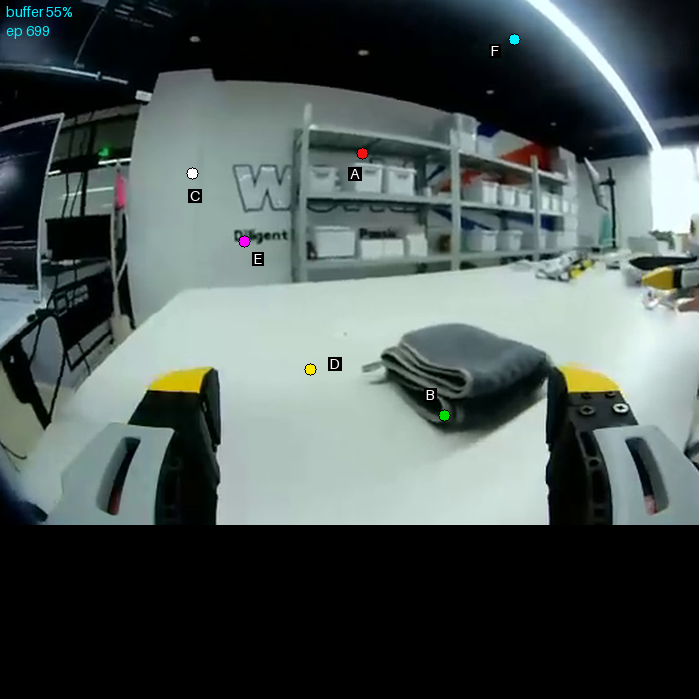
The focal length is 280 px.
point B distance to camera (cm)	25
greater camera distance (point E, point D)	point E
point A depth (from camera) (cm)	292
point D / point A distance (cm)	285
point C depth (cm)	233
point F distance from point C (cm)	336
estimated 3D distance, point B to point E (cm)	265
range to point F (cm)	170
